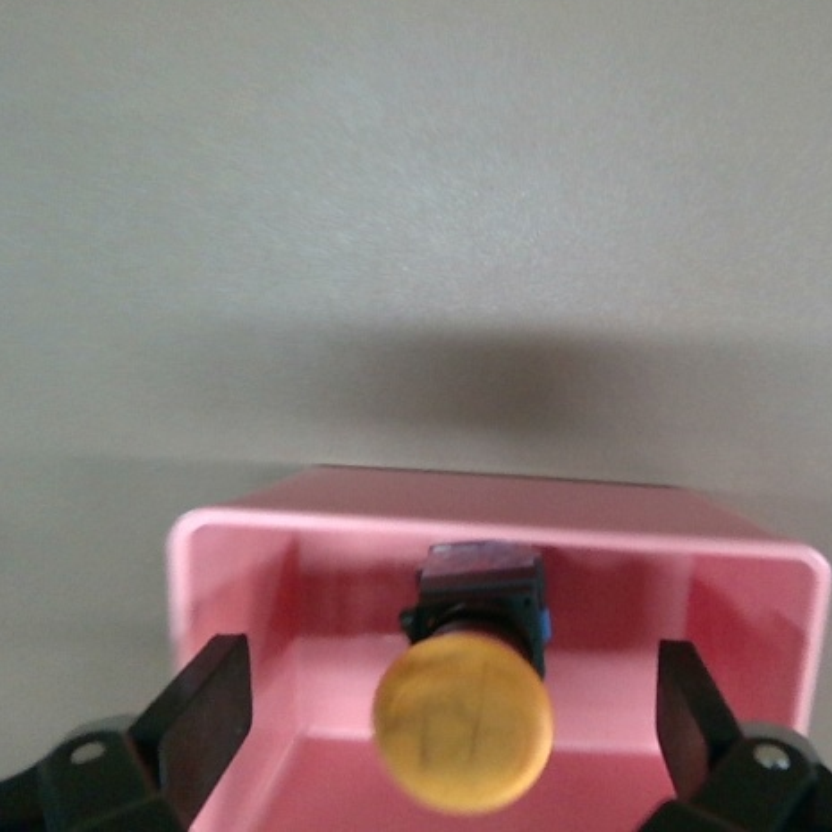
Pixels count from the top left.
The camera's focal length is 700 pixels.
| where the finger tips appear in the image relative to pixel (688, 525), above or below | below |
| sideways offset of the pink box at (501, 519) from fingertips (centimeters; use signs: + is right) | +1.0 |
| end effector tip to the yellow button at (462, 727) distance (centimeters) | 2.8 |
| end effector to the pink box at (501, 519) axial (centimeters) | 0.5 |
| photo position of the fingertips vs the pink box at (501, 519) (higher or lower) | lower |
